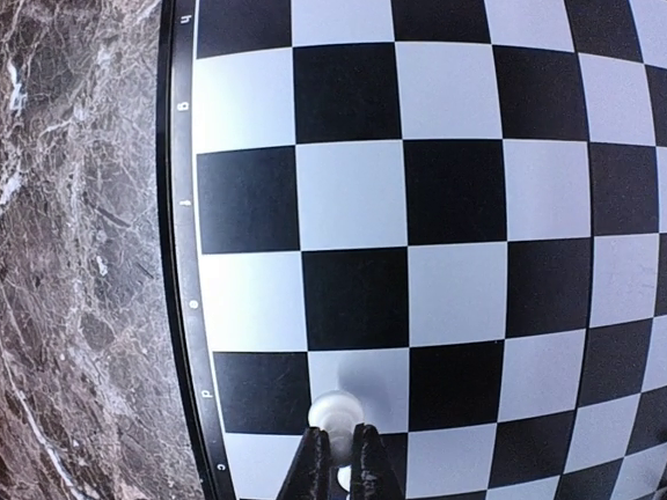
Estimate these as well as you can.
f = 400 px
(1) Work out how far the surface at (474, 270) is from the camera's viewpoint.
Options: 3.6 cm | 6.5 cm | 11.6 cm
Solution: 11.6 cm
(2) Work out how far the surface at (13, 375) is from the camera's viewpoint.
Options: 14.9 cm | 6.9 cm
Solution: 14.9 cm
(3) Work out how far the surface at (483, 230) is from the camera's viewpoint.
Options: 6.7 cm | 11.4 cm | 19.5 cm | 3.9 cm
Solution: 11.4 cm
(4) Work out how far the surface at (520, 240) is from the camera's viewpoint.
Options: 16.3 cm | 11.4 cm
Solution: 11.4 cm
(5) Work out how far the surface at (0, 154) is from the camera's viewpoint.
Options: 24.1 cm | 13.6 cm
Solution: 13.6 cm
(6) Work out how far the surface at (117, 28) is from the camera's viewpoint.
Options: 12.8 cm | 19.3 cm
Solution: 12.8 cm
